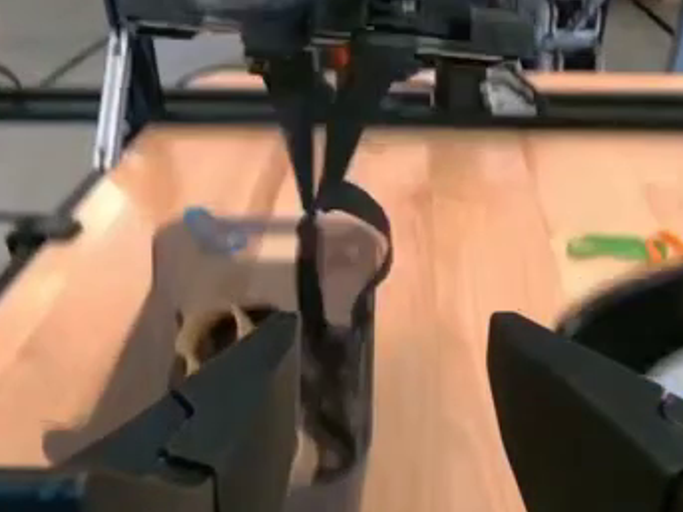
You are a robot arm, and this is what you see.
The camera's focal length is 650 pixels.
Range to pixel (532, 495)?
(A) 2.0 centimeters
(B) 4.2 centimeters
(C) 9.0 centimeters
C
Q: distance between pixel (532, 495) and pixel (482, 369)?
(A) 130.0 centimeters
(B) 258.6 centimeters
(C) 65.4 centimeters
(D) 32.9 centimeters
D
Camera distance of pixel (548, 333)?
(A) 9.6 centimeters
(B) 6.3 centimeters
A
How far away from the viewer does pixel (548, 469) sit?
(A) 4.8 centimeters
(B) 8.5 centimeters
B
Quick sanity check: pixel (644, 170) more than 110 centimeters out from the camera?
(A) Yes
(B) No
B
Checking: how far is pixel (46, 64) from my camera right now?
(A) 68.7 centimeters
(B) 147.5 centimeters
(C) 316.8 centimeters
C
